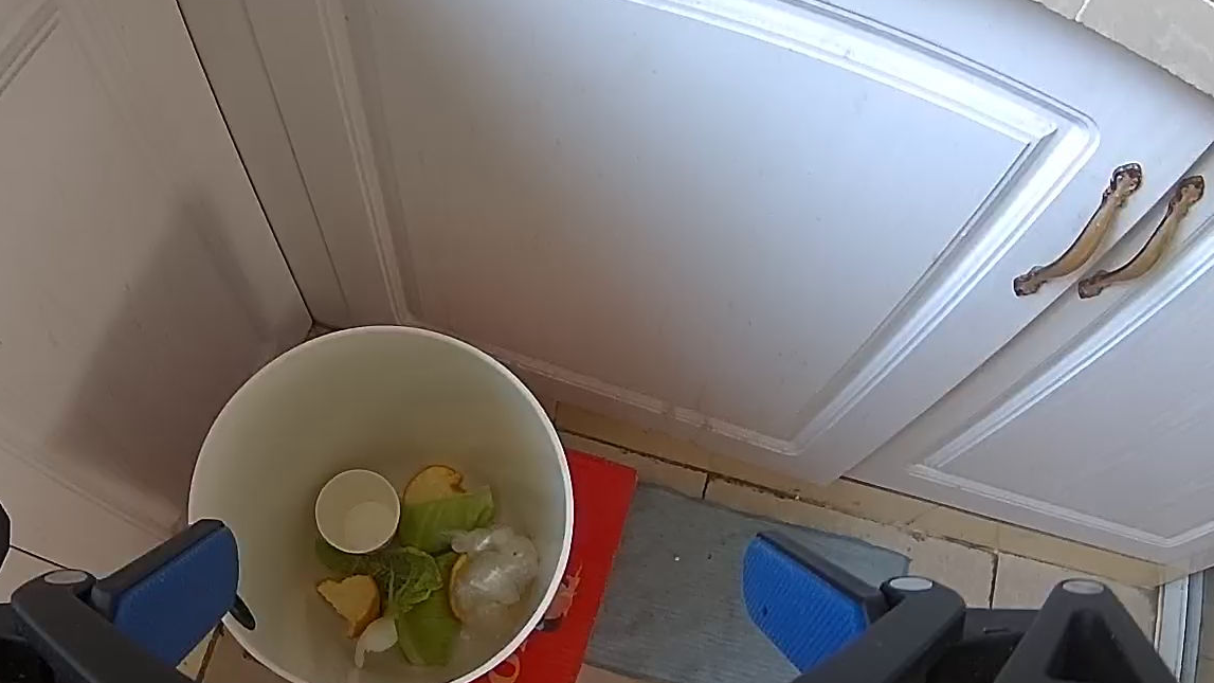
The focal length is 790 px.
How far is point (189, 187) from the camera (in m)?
0.598
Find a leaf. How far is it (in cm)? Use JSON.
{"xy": [428, 523], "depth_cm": 67.7}
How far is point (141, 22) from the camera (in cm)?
46.0
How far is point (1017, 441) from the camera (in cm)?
63.8
